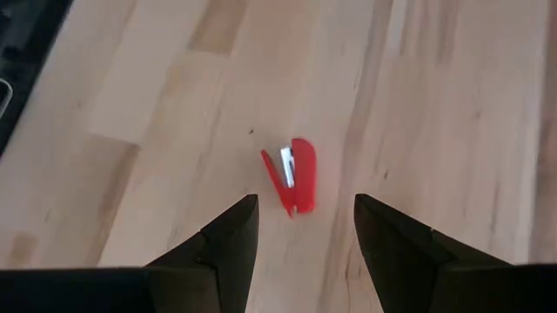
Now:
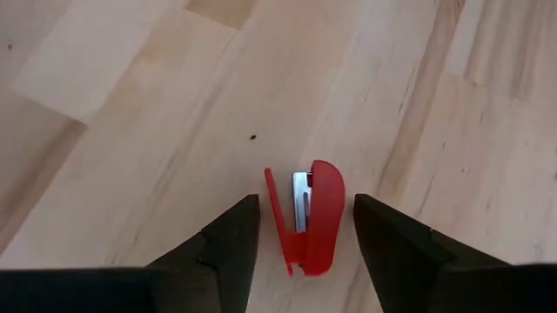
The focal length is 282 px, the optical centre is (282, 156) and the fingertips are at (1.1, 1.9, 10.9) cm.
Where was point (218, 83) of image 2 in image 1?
[220, 99]
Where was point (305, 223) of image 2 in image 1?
[293, 180]
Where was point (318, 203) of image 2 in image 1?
[299, 166]
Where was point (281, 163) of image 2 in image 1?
[272, 145]
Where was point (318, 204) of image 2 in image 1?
[299, 167]
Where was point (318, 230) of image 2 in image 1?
[301, 185]
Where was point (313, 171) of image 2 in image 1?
[293, 146]
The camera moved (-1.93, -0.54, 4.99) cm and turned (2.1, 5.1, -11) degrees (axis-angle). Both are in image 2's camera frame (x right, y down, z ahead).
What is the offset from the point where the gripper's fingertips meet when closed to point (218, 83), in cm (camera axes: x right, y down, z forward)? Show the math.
Match in image 1: (220, 99)
Lens distortion: small
With the camera's turn undone = (220, 99) rotated by (-2.1, -5.1, 11) degrees = (205, 95)
Disparity in x = 205 - 218 = -13 px
Pixels from centre = 205 - 282 = -77 px
Depth = (focal length * move right - pixels from centre * move ahead) / disparity = (282 * (-1.93) - (-77) * 4.99) / (-13) = (-544.26 - (-384.23)) / (-13) = -160.03 / (-13) = 12.3 cm
Right of the camera = (x - centre x) * depth / focal length = (218 - 282) * 12.3 / 282 = -2.8 cm
Down from the camera = (y - centre y) * depth / focal length = (83 - 156) * 12.3 / 282 = -3.2 cm
Offset = (right, down, depth) - fingertips = (-2.8, -3.2, 12.3) - (1.1, 1.9, 10.9) = (-3.9, -5.1, 1.4) cm
Would closing now pinch that exact spot? no
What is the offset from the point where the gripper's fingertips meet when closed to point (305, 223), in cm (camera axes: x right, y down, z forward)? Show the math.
Match in image 1: (293, 180)
Lens distortion: small
With the camera's turn undone = (293, 180) rotated by (-2.1, -5.1, 11) degrees = (262, 190)
Disparity in x = 262 - 305 = -43 px
Pixels from centre = 262 - 282 = -20 px
Depth = (focal length * move right - pixels from centre * move ahead) / disparity = (282 * (-1.93) - (-20) * 4.99) / (-43) = (-544.26 - (-99.8)) / (-43) = -444.46 / (-43) = 10.3 cm
Right of the camera = (x - centre x) * depth / focal length = (305 - 282) * 10.3 / 282 = 0.8 cm
Down from the camera = (y - centre y) * depth / focal length = (223 - 156) * 10.3 / 282 = 2.4 cm
Offset = (right, down, depth) - fingertips = (0.8, 2.4, 10.3) - (1.1, 1.9, 10.9) = (-0.3, 0.5, -0.6) cm
Would closing now pinch that exact spot? yes
